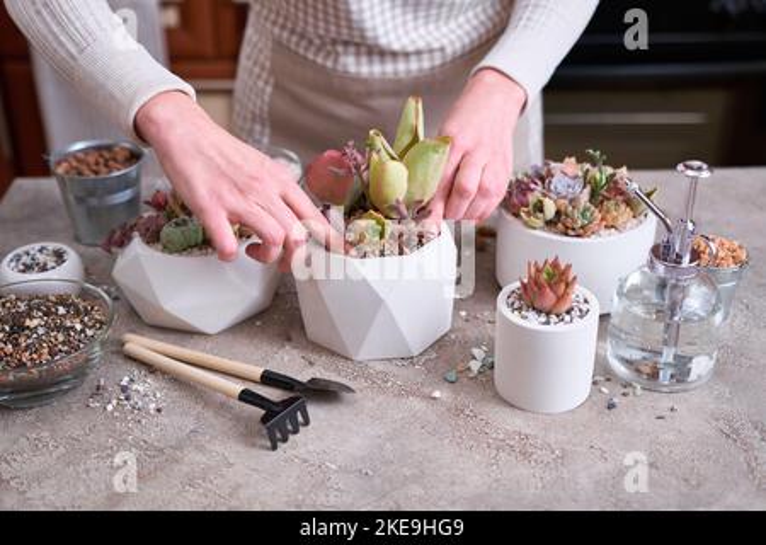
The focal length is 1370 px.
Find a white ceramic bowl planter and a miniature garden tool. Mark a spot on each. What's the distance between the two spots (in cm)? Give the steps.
White ceramic bowl planter: at (193, 288), depth: about 111.4 cm
Miniature garden tool: at (239, 368), depth: about 107.1 cm
Difference in the image plane: about 7.5 cm
Depth difference = 111.4 - 107.1 = 4.3 cm
Straight-line distance = sqrt(difference in the image plane^2 + depth difference^2) = sqrt(7.5^2 + 4.3^2) = 8.6 cm
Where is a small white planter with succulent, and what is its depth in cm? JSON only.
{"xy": [382, 247], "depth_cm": 106.9}
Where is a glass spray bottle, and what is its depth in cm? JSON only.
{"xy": [668, 307], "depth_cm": 105.7}
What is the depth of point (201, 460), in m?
1.00
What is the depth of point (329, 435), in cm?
102.2
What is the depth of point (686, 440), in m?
1.01
